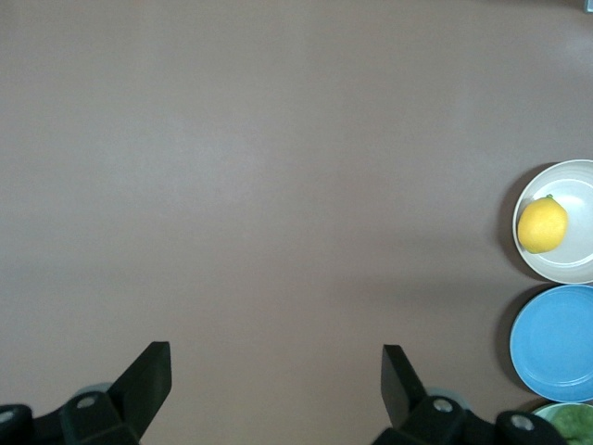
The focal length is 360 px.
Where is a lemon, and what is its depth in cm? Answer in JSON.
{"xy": [542, 226], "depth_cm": 53.3}
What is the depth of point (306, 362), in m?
0.623
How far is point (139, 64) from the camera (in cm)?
59.2
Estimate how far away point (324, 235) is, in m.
0.604
